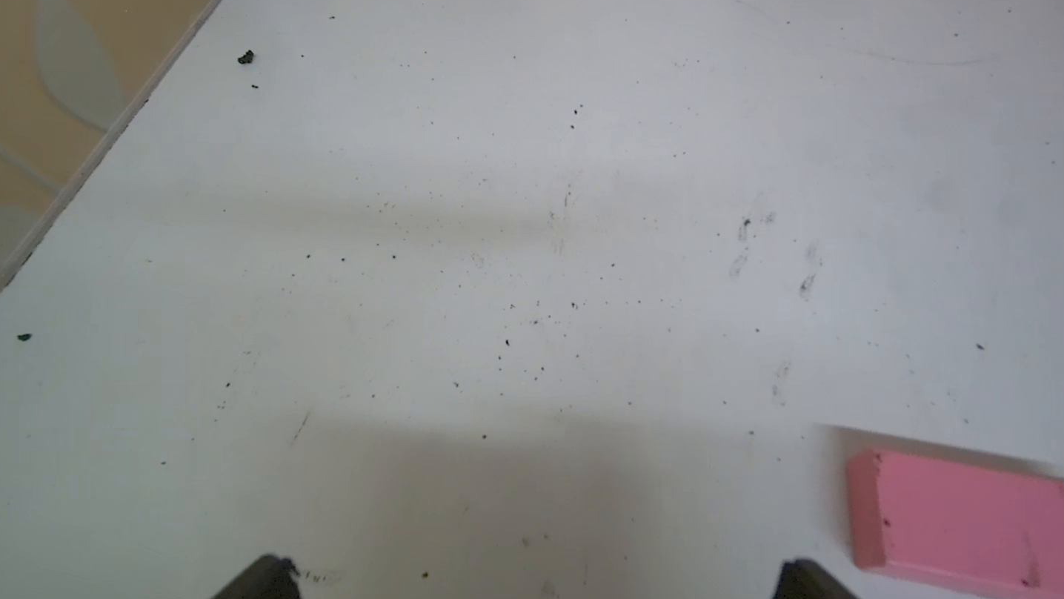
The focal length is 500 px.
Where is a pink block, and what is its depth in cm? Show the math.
Pixel: (1008, 536)
Edge pixels: (991, 597), (1018, 475)
Apparent size = √((1018 - 991)² + (597 - 475)²) = 125 px
Real size ≈ 3.1 cm
Distance from the camera = focal length × real size / apparent size = 500 × 3.1 / 125 = 12.4 cm
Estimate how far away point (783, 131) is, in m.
0.219
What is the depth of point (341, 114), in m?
0.243
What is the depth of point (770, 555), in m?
0.139
